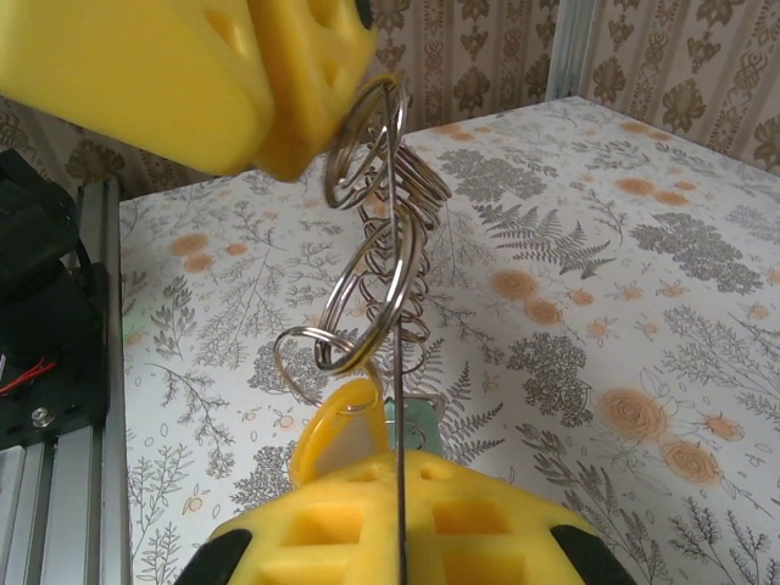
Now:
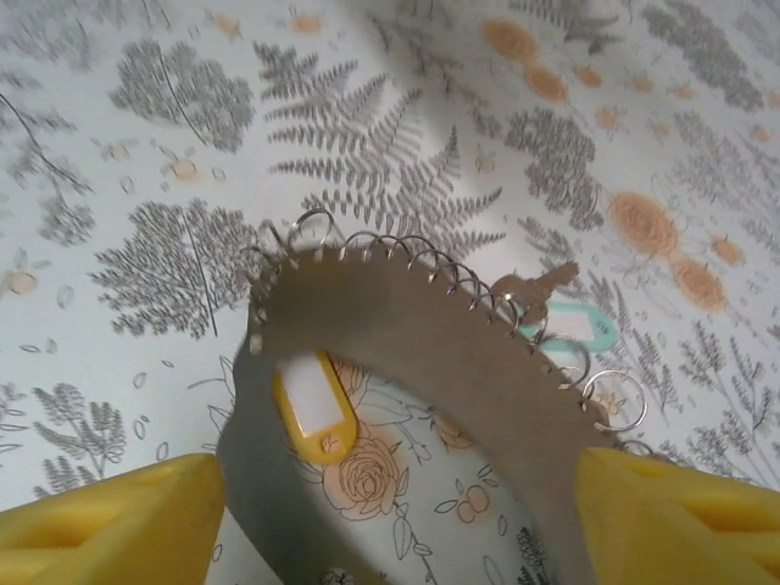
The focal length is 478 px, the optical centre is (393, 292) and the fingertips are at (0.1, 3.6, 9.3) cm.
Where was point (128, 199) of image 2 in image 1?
[254, 445]
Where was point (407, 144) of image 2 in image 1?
[431, 380]
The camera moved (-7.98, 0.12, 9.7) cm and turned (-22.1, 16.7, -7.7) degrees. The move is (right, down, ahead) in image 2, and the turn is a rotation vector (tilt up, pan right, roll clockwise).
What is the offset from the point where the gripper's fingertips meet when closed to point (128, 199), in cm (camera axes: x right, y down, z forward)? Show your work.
Same point in image 1: (254, 445)
Lens distortion: small
Corrected for the turn = (254, 445) rotated by (22.1, -16.7, 7.7) degrees = (83, 231)
Parallax in x = 83 - 128 = -45 px
Pixels from centre = 83 - 393 = -310 px
Depth = (focal length × move right - pixels from centre × move ahead) / parallax = (478 × (-7.98) - (-310) × 9.7) / (-45) = (-3814.44 - (-3007)) / (-45) = -807.44 / (-45) = 17.9 cm
Right of the camera = (x - centre x) × depth / focal length = (128 - 393) × 17.9 / 478 = -9.9 cm
Down from the camera = (y - centre y) × depth / focal length = (199 - 292) × 17.9 / 478 = -3.5 cm
Offset = (right, down, depth) - fingertips = (-9.9, -3.5, 17.9) - (0.1, 3.6, 9.3) = (-10.0, -7.1, 8.6) cm
Is that point where the fingertips would close? no
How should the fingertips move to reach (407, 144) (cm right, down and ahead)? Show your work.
Same point in image 1: (431, 380)
Lens distortion: small
Corrected for the turn = (431, 380) rotated by (22.1, -16.7, 7.7) degrees = (289, 187)
Parallax in x = 289 - 407 = -118 px
Pixels from centre = 289 - 393 = -104 px
Depth = (focal length × move right - pixels from centre × move ahead) / parallax = (478 × (-7.98) - (-104) × 9.7) / (-118) = (-3814.44 - (-1008.8)) / (-118) = -2805.64 / (-118) = 23.8 cm
Right of the camera = (x - centre x) × depth / focal length = (407 - 393) × 23.8 / 478 = 0.7 cm
Down from the camera = (y - centre y) × depth / focal length = (144 - 292) × 23.8 / 478 = -7.4 cm
Offset = (right, down, depth) - fingertips = (0.7, -7.4, 23.8) - (0.1, 3.6, 9.3) = (0.6, -11.0, 14.5) cm
Is that point where the fingertips would close? no
